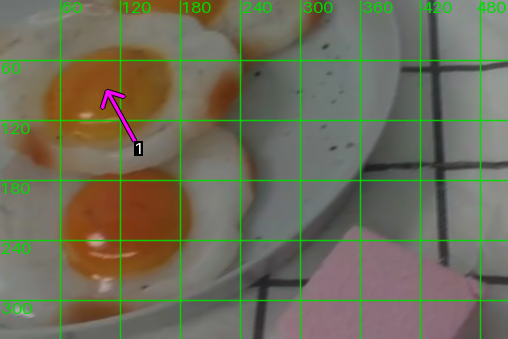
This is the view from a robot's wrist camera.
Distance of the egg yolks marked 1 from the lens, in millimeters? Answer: About 318 millimetres
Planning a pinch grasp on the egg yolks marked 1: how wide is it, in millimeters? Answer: About 40 millimetres
